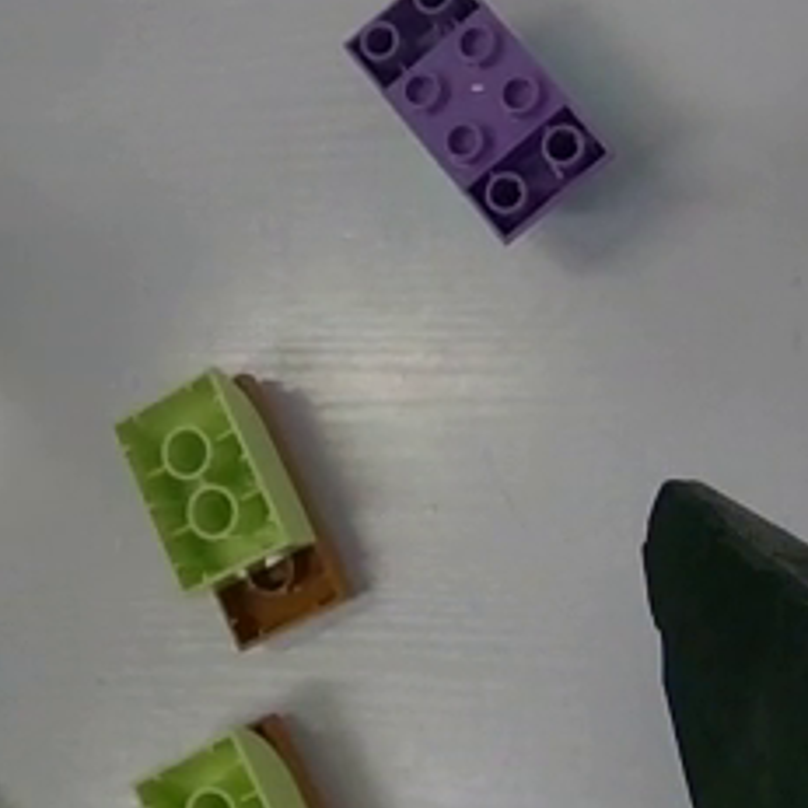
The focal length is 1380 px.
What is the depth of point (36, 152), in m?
0.39
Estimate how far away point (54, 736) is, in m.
0.37
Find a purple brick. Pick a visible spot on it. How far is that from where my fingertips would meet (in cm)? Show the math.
Where the fingertips would meet: at (247, 509), depth: about 14.9 cm
Purple brick: at (561, 152), depth: about 30.8 cm
Ahead = object depth - fingertip depth = 30.8 - 14.9 = 15.9 cm
Right of the fingertips: about 6.5 cm
Down from the fingertips: about -6.0 cm
Straight-line distance = sqrt(ahead^2 + right^2 + down^2) = sqrt(15.9^2 + 6.5^2 + (-6.0)^2) = 18.2 cm
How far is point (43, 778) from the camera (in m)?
0.37
